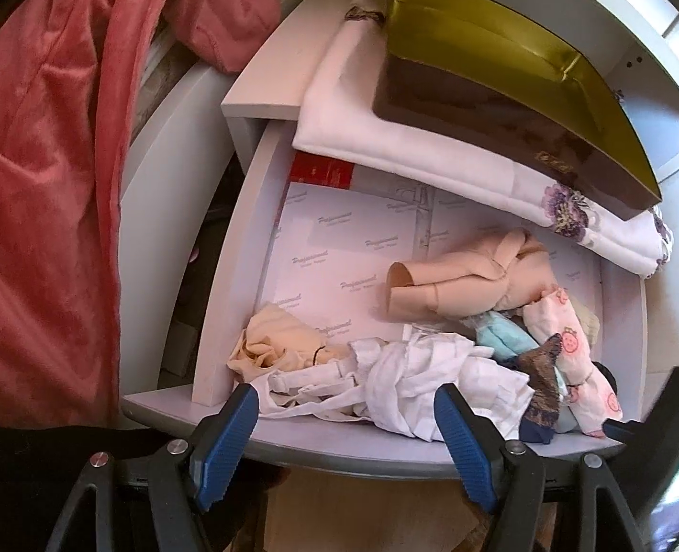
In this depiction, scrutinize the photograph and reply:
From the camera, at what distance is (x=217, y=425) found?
0.251 feet

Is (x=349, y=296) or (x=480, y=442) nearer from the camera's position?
(x=480, y=442)

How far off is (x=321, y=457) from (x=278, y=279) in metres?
0.184

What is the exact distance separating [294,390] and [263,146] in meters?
0.216

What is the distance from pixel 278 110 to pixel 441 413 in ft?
0.826

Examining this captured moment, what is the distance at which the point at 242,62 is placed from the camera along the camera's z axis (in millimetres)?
233

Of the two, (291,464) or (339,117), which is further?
(339,117)

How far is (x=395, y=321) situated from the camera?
0.940 ft

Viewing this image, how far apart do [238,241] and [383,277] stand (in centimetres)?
14.8

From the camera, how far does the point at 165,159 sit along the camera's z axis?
8.08 inches

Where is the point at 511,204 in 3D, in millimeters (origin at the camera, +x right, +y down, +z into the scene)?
(150, -66, 223)

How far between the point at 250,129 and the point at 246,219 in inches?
3.79

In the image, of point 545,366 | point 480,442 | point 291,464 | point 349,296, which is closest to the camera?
point 480,442

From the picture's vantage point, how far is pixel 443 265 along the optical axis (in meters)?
0.255

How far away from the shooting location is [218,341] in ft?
0.685

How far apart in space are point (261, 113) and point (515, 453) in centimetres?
28.2

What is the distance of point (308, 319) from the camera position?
0.284 meters

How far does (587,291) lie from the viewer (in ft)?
1.000

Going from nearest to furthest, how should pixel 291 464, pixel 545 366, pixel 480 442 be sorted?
pixel 480 442, pixel 291 464, pixel 545 366

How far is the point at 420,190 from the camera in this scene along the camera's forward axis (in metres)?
0.336

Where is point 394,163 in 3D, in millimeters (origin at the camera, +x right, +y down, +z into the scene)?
(42, -89, 218)

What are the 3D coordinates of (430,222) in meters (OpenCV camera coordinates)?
(0.104, -0.063, 0.323)

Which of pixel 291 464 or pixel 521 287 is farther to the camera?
pixel 521 287
